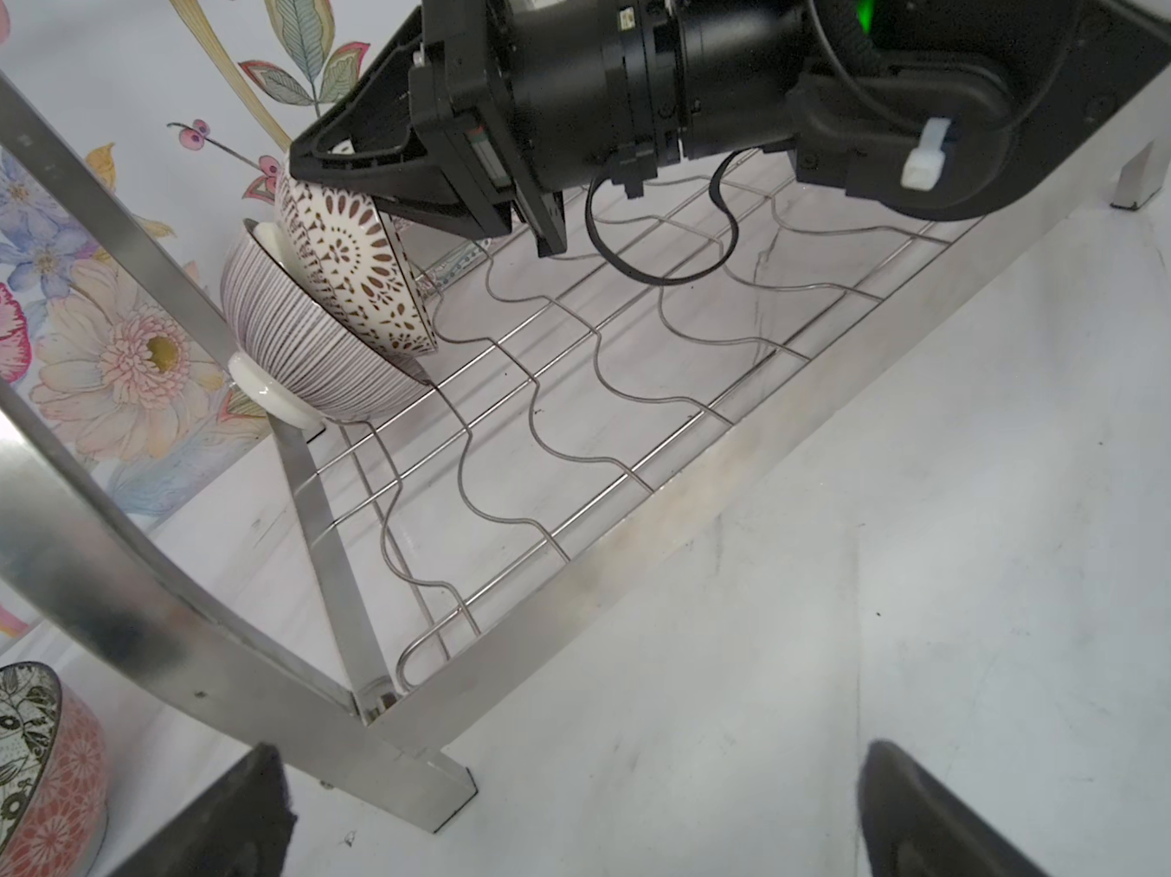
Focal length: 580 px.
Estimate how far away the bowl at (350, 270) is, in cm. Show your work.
Real size: about 4.1 cm
Opposite edges: (311, 289), (390, 243)
Size in pixels = sqrt((390 - 311)^2 + (289 - 243)^2) = 91 px
Depth = focal length * real size / size in pixels = 580 * 4.1 / 91 = 26.1 cm
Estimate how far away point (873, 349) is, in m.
0.195
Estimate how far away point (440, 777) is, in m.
0.190
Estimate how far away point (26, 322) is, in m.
0.363
